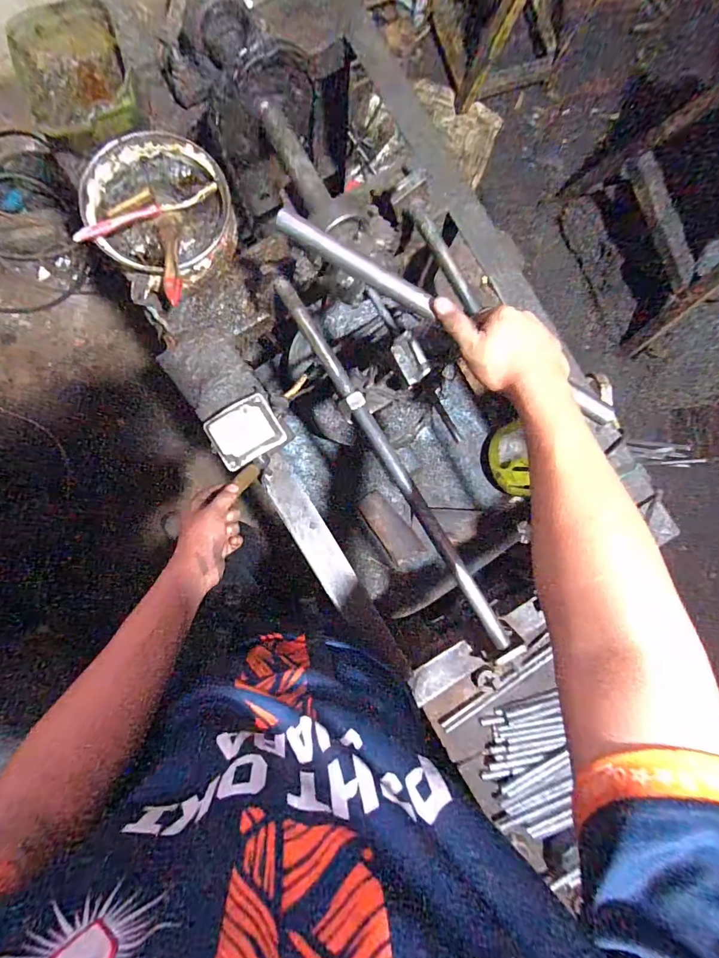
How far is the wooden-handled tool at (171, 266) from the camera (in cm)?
51.9
